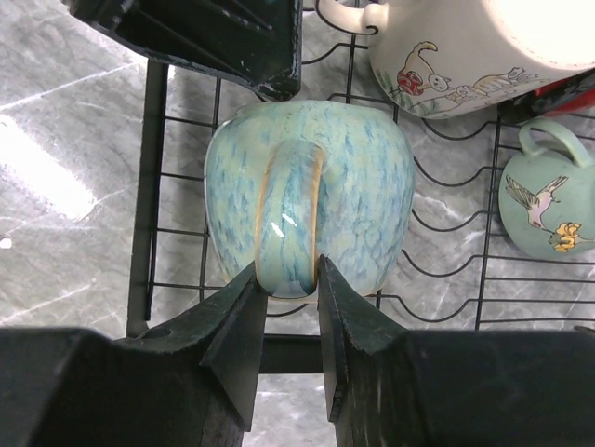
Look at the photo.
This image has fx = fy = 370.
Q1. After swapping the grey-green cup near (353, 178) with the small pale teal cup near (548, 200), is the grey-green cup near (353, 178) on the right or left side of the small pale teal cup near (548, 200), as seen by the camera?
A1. right

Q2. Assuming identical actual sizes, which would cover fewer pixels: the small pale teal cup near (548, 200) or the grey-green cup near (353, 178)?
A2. the small pale teal cup

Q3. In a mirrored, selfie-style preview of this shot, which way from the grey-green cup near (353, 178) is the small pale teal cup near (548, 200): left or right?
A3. left

